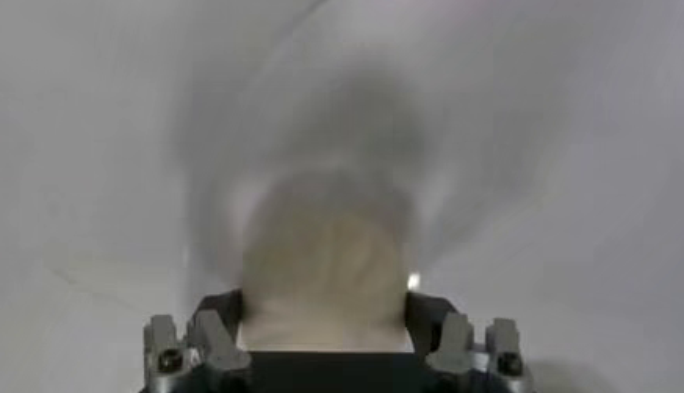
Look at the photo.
Input: I'm wondering how far the surface at (360,58) is from the surface at (77,263).
Output: The distance separating the surface at (77,263) and the surface at (360,58) is roughly 172 mm.
Input: The surface at (119,257) is how far from the camera?
Output: Measured from the camera, the surface at (119,257) is 249 mm away.
Input: Checking: how far is the surface at (201,209) from my camera right now?
Output: Looking through the camera, the surface at (201,209) is about 244 mm away.
Input: How far away from the viewer does the surface at (77,263) sit?
Output: As far as I can tell, the surface at (77,263) is 248 mm from the camera.
